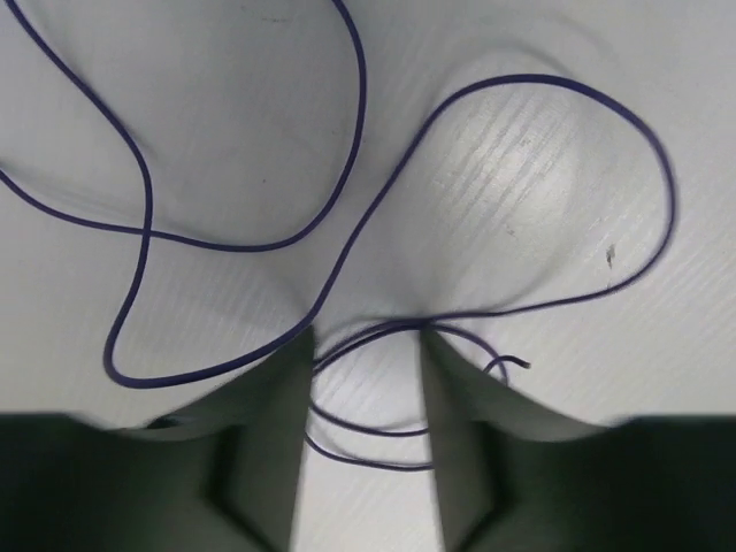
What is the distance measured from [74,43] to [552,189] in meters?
0.13

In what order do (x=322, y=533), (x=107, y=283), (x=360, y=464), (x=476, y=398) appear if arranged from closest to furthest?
(x=476, y=398) < (x=107, y=283) < (x=360, y=464) < (x=322, y=533)

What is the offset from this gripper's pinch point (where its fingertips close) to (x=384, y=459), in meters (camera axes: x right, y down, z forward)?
(0.007, 0.054, 0.033)

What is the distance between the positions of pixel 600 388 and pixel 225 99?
0.16 meters

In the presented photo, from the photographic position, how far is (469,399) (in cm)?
8.5

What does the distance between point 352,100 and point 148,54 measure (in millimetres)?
50

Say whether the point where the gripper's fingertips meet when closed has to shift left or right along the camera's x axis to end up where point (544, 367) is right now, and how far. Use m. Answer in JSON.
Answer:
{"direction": "right", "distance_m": 0.063}

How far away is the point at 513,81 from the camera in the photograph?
11.2cm

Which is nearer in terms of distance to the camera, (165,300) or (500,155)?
(500,155)

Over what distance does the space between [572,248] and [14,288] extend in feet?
0.57

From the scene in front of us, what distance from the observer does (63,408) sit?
0.17 m

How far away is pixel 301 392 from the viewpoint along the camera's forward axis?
0.13m

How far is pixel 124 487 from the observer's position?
0.150 feet

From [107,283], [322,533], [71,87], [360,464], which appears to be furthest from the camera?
[322,533]

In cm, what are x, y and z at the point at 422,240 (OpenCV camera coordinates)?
(1.5, -1.3, 13.4)

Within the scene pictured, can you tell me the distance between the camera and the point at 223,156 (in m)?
0.12

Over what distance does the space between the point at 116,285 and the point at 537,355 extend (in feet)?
0.46

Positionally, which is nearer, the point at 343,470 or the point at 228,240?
the point at 228,240

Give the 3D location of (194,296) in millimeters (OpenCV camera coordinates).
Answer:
(-56, 4, 143)

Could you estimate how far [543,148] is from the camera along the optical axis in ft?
0.40

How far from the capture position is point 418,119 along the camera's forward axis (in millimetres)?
117

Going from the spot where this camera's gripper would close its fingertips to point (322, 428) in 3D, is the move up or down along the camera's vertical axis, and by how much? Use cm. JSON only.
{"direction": "down", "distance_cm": 3.9}

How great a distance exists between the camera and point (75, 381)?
0.16m

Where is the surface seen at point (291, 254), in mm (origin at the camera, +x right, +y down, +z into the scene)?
(-24, -9, 136)

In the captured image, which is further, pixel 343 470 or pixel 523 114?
pixel 343 470

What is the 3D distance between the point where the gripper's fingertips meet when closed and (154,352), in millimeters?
73

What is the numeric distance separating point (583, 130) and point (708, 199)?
0.04m
